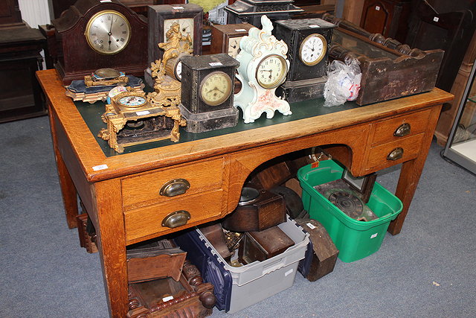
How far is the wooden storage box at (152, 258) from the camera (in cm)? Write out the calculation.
Edges: (126, 260), (185, 260)
Actual span ~ 28.9 cm
Apparent span = 185 - 126 = 59 px
Focal length ~ 460 px
Distance = focal length * actual span / apparent span = 460 * 28.9 / 59 = 225.3 cm
